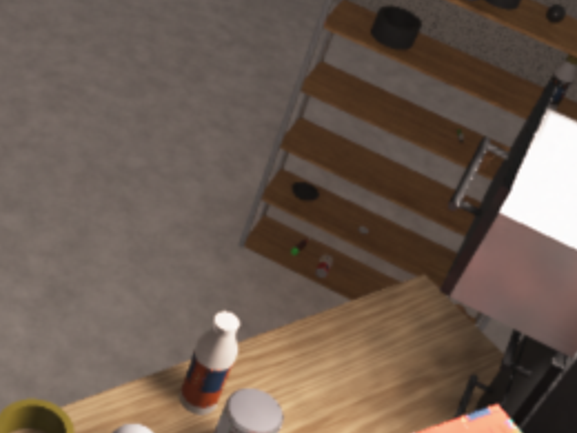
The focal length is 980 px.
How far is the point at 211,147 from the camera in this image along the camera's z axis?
291.9 centimetres

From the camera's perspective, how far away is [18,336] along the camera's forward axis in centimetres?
215.2

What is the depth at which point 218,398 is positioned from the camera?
128.1 cm

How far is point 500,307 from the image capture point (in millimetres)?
1054

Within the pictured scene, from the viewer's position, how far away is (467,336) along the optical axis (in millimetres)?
1566
